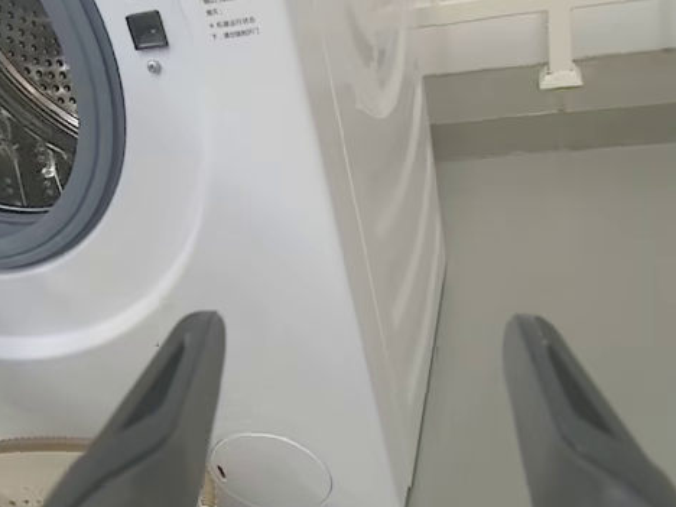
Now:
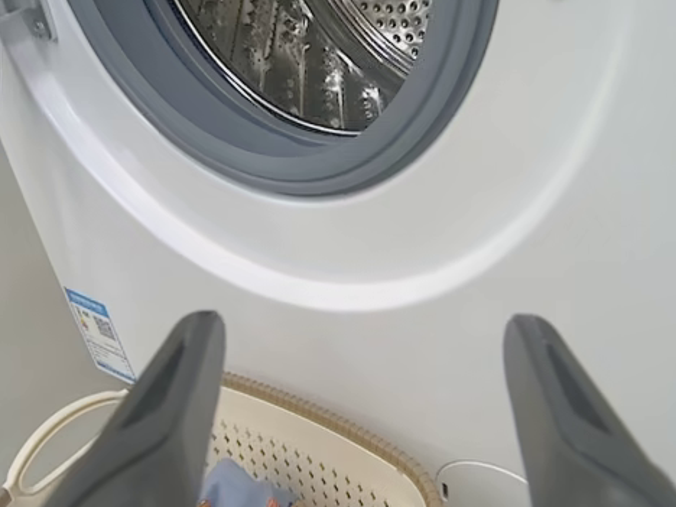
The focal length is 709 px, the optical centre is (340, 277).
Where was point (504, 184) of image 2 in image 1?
[172, 213]
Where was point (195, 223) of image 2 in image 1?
out of view
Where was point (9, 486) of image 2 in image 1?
out of view
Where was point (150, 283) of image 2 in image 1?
out of view
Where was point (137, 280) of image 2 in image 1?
out of view
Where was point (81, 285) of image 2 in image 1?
out of view
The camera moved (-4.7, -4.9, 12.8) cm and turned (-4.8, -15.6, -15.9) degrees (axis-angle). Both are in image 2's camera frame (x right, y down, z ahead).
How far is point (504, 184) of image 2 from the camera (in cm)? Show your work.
Same point in image 1: (172, 213)
Lens distortion: small
With the camera's turn undone = (172, 213) rotated by (4.8, 15.6, 15.9) degrees = (397, 138)
Shift in x = 397 - 504 = -107 px
Pixels from centre = 397 - 340 = 57 px
Depth = (focal length * move right - pixels from centre * move ahead) / shift = (709 * (-4.7) - 57 * 12.8) / (-107) = (-3332.3 - 729.6) / (-107) = -4061.9 / (-107) = 38.0 cm
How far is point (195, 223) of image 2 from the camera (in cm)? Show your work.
Same point in image 1: out of view, so can't triangulate
Depth by eye ~ 55.5 cm
